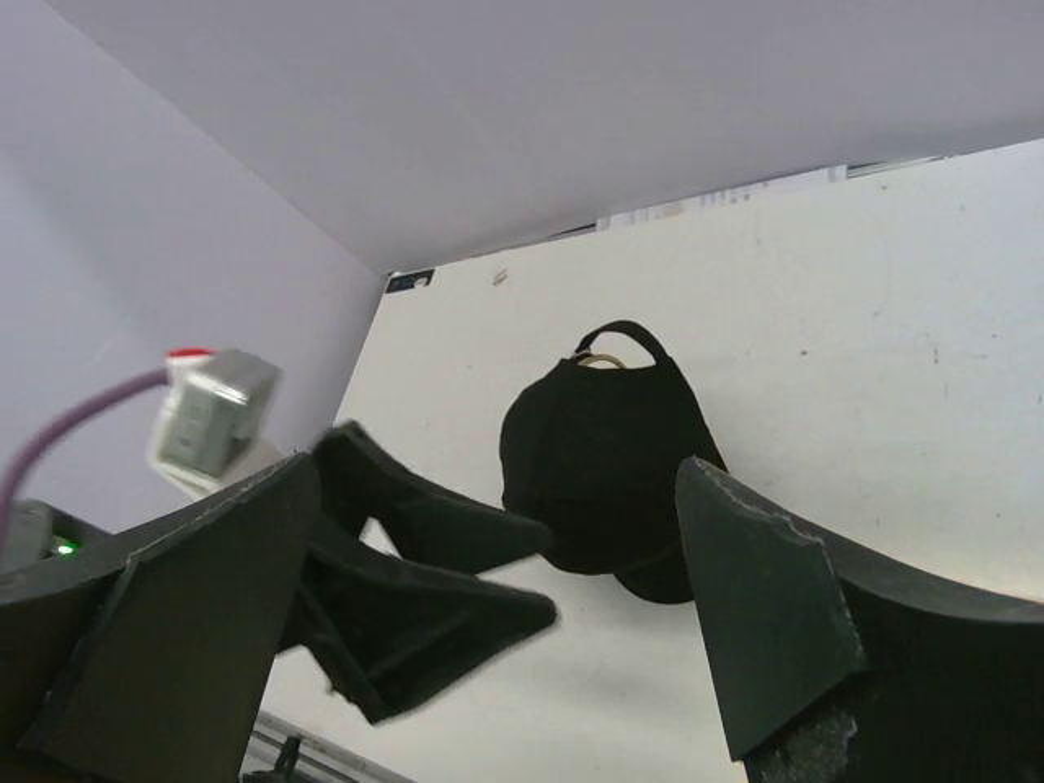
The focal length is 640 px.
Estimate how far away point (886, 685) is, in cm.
6.5
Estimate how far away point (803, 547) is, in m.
0.091
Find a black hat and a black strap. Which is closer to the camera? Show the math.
Black hat: at (596, 441), depth ≈ 43.4 cm
Black strap: at (625, 327), depth ≈ 48.9 cm
Comparison: 43.4 < 48.9
Closer to the camera: black hat
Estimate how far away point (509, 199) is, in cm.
91.8
